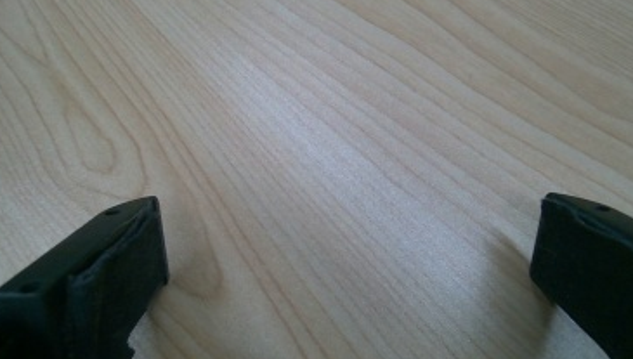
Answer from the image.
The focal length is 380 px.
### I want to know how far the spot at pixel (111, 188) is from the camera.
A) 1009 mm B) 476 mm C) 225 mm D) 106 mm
D) 106 mm

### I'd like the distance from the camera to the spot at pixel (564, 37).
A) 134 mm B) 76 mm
A) 134 mm

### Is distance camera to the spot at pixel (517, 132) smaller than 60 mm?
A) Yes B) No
B) No

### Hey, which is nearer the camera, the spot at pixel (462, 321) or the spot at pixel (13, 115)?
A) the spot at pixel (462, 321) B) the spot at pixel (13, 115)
A) the spot at pixel (462, 321)

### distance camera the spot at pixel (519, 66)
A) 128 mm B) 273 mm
A) 128 mm

